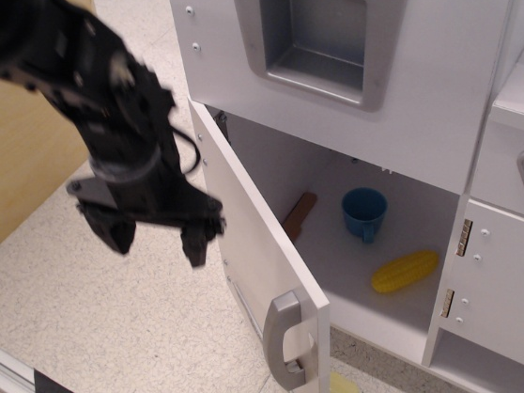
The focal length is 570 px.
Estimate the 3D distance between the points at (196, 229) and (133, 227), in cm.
7.9
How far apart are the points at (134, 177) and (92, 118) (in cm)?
3.9
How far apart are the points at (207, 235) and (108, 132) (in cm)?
10.6
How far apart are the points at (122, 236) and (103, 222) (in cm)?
3.2
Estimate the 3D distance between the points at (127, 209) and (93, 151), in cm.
5.6
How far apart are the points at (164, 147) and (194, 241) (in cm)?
6.5
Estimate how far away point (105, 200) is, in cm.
36.2
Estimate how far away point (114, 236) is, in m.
0.39
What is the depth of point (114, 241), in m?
0.40
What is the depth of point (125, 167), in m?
0.32
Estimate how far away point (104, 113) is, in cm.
29.8
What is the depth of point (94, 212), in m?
0.38
